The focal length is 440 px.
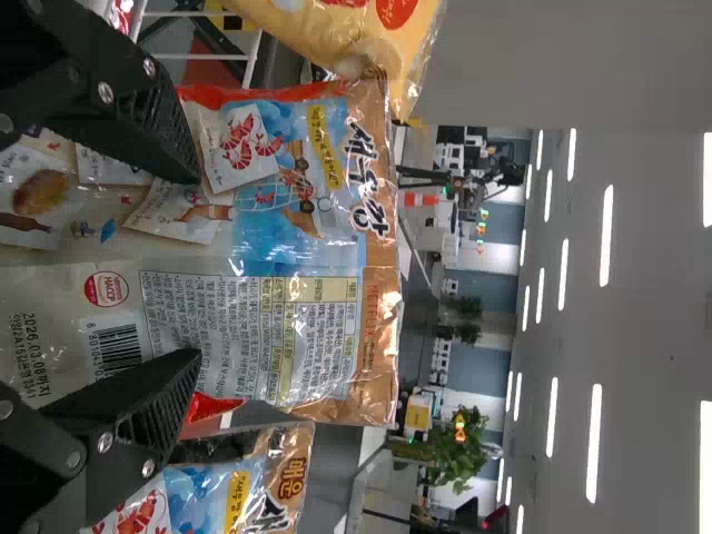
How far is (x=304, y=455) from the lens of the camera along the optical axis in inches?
6.80

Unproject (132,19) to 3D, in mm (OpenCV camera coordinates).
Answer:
(-139, -150, 265)

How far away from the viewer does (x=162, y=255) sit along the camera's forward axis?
0.440ft

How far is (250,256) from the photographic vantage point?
0.474 ft

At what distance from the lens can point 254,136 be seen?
6.37 inches

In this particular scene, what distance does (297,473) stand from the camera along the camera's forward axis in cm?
17.1

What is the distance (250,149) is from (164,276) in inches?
2.20

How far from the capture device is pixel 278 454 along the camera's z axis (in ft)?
0.549

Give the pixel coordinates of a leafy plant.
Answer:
[454, 447]

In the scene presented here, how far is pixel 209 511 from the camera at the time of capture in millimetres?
148

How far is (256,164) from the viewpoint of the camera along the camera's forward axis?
15.8cm

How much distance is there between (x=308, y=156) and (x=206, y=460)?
117 mm

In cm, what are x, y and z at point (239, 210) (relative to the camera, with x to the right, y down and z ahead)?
(-4.1, -1.8, 14.9)

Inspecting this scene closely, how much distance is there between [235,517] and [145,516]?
0.098 ft

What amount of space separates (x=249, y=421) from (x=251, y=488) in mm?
25
